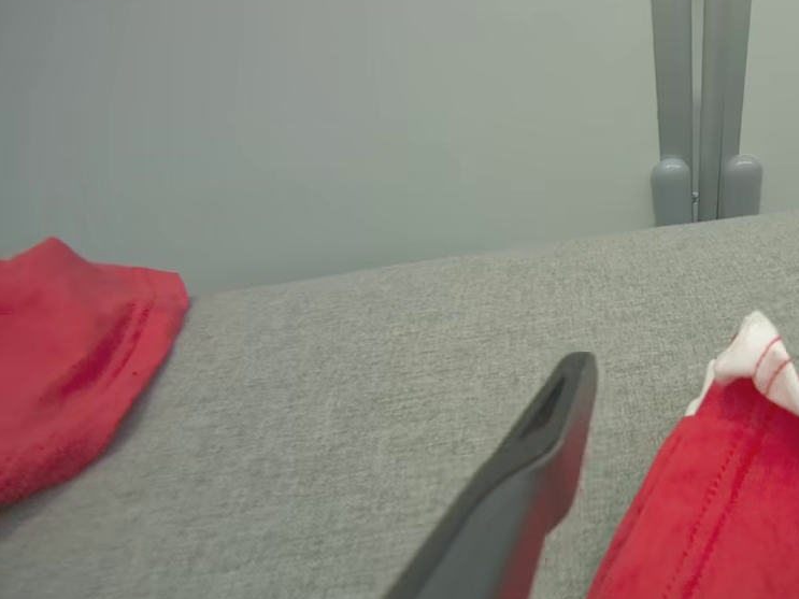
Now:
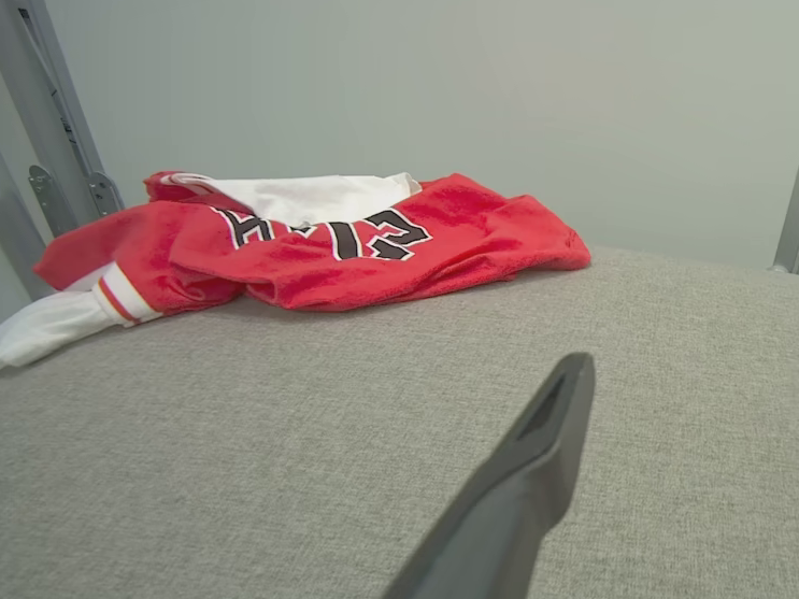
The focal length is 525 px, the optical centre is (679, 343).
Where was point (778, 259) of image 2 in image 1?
[669, 153]
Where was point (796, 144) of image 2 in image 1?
out of view
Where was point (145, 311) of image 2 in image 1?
out of view
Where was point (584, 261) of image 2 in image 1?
[102, 438]
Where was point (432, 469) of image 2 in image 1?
out of view
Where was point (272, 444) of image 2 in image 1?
out of view
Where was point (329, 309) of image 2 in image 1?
out of view
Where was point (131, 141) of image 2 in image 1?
out of view
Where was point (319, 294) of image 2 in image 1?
out of view
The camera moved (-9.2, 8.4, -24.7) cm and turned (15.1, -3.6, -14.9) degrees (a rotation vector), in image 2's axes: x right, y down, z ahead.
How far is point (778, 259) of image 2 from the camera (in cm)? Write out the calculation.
Same point in image 1: (669, 153)
Lens distortion: small
Corrected for the turn = (669, 153) rotated by (-15.1, 3.6, 14.9) degrees = (731, 305)
Shift in x = 731 − 778 = -47 px
Pixels from centre = 731 − 679 = 52 px
Depth = (focal length × move right − pixels from centre × move ahead) ÷ shift = (525 × (-9.2) − 52 × (-24.7)) ÷ (-47) = (-4830 − (-1284.4)) ÷ (-47) = -3545.6 ÷ (-47) = 75.4 cm
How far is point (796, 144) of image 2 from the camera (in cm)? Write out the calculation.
Same point in image 1: out of view, so can't triangulate
Estimated depth ≈ 67.8 cm
